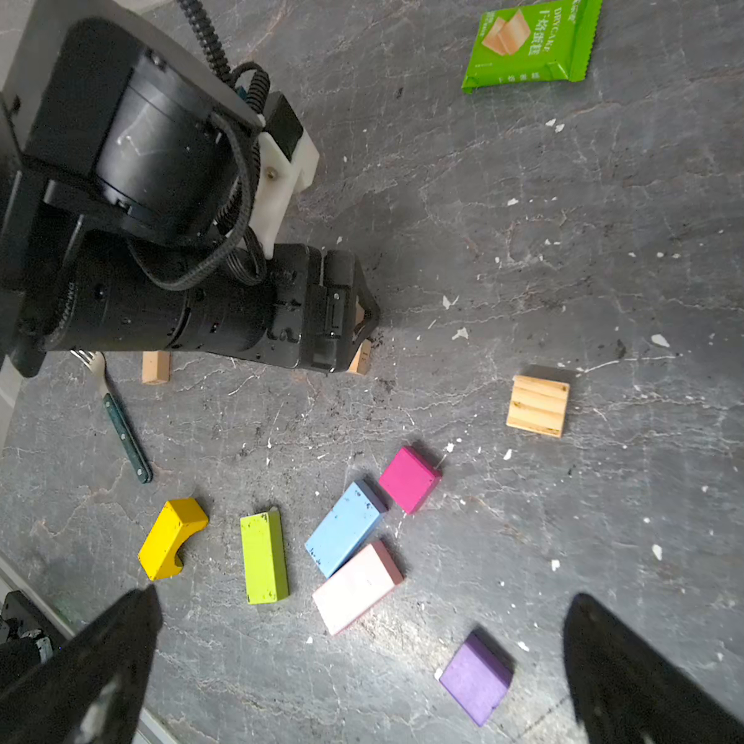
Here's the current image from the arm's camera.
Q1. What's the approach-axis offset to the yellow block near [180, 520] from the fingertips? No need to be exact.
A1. 0.20 m

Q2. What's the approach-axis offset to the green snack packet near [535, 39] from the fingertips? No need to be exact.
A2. 0.28 m

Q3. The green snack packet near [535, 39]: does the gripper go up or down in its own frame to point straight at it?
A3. up

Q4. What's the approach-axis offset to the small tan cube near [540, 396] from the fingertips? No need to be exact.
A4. 0.15 m

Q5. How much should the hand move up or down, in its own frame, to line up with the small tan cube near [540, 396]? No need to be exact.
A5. down by 0.03 m

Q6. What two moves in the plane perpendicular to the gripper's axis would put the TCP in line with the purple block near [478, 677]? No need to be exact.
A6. right by 0.07 m / down by 0.16 m

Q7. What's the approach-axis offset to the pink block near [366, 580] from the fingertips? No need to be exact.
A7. 0.12 m

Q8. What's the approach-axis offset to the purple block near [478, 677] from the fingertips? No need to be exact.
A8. 0.07 m

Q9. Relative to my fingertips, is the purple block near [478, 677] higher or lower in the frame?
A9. lower

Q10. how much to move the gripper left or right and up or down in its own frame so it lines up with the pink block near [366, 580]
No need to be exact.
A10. right by 0.01 m / down by 0.15 m

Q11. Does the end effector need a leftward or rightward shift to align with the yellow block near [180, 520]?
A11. left

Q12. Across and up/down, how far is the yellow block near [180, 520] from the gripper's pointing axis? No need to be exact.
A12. left by 0.15 m / down by 0.17 m

